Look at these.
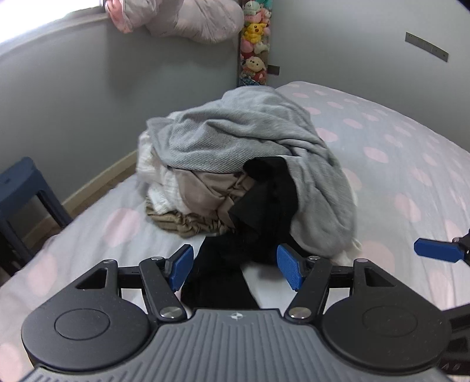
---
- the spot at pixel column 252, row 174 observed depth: 25.2 centimeters.
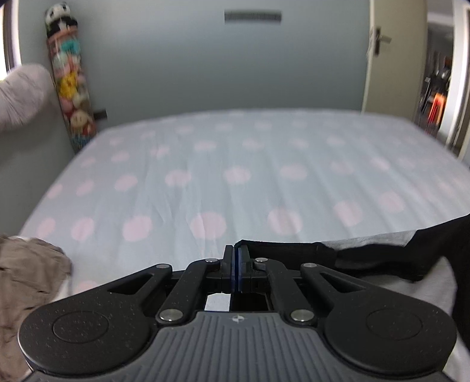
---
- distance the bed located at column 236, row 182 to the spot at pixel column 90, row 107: 178.3 centimeters.
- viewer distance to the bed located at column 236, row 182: 52.7 centimeters.
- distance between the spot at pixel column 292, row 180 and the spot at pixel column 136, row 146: 55.3 centimeters.
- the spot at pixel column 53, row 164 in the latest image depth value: 132.5 centimeters.
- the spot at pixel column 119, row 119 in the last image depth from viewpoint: 169.3 centimeters.
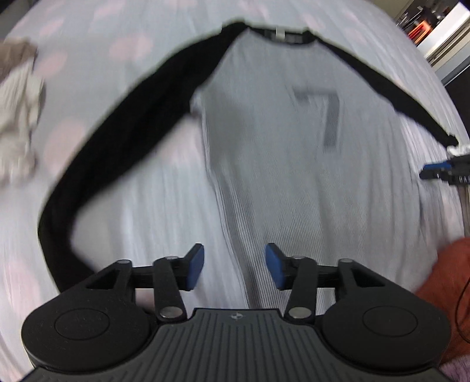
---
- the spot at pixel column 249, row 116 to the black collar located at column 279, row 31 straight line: 22.4 centimeters.
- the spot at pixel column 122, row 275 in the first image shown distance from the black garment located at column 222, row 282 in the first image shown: 17.8 centimeters.
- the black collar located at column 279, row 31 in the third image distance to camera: 30.8 centimeters.
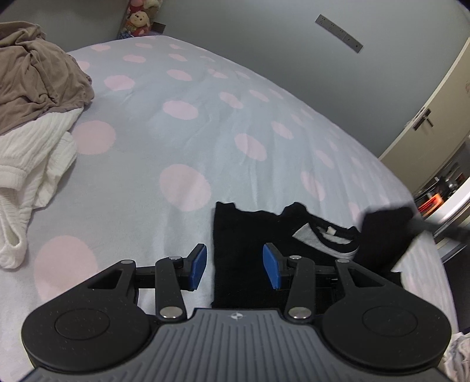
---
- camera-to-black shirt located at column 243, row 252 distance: 24.3 centimeters.
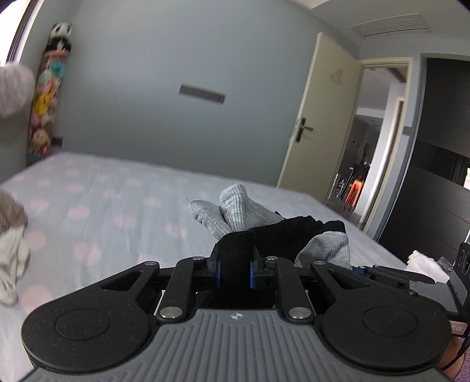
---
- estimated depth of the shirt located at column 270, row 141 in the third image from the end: 23.9 centimeters.
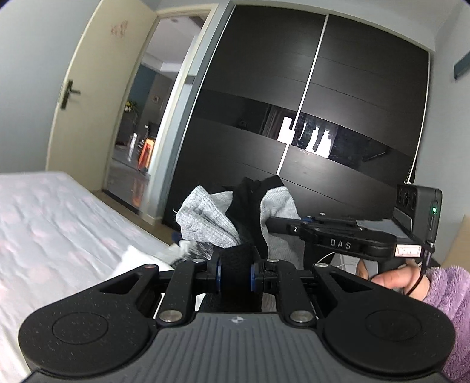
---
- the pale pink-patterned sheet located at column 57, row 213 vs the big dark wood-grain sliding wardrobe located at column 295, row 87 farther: The big dark wood-grain sliding wardrobe.
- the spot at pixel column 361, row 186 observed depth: 136.7 centimeters.
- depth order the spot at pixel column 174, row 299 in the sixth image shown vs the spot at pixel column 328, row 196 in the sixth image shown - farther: The spot at pixel column 328, row 196 in the sixth image shown.
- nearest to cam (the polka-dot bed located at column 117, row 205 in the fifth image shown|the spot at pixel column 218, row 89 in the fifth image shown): The polka-dot bed located at column 117, row 205 in the fifth image shown.
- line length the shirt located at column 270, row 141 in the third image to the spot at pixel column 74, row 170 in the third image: 21.9 centimeters.
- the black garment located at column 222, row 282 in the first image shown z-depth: 24.4 centimeters.
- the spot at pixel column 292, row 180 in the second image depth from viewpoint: 52.7 centimeters.
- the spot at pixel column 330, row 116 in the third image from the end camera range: 166.2 centimeters.
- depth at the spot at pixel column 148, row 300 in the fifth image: 7.4 centimeters.
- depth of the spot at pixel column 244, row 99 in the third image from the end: 56.9 centimeters.
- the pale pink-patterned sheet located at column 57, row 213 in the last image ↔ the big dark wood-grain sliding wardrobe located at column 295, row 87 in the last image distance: 166.5 centimeters.
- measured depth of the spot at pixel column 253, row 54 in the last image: 159.5 centimeters.
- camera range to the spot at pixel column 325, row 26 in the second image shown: 128.7 centimeters.
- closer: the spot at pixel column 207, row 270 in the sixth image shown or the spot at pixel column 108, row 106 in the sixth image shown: The spot at pixel column 207, row 270 in the sixth image shown.
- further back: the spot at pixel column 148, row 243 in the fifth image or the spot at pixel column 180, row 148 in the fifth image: The spot at pixel column 180, row 148 in the fifth image.
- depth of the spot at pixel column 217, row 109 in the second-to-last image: 193.2 centimeters.
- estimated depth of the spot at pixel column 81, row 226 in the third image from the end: 17.7 centimeters.
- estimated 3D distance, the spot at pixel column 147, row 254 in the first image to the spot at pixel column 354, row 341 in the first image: 28.8 centimeters.
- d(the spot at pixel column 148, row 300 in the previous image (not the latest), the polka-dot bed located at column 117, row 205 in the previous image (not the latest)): 67.9 centimeters.
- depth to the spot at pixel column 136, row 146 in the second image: 73.6 centimeters.
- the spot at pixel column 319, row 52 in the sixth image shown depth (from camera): 139.5 centimeters.
